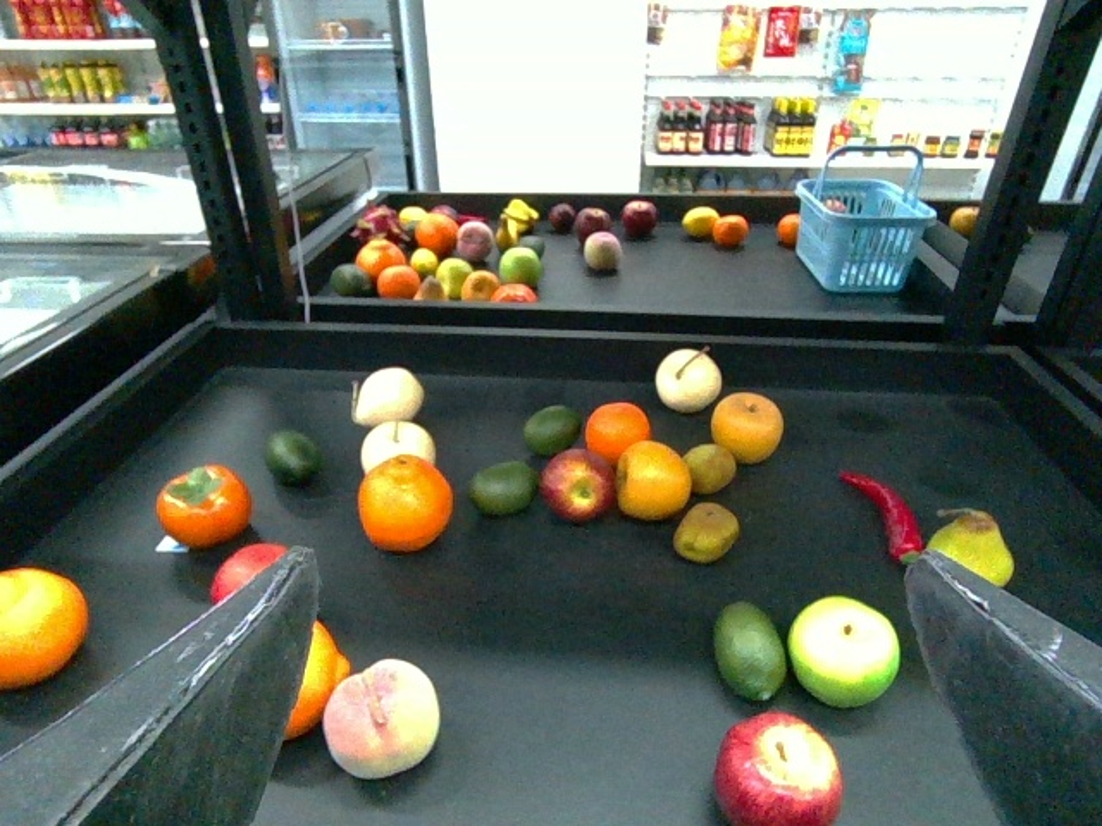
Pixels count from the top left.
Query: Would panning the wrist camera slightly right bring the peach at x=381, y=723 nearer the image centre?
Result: No.
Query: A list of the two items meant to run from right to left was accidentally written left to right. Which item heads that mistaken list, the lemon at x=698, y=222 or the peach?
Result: The peach.
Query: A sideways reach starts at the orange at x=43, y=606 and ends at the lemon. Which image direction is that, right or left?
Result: Right.
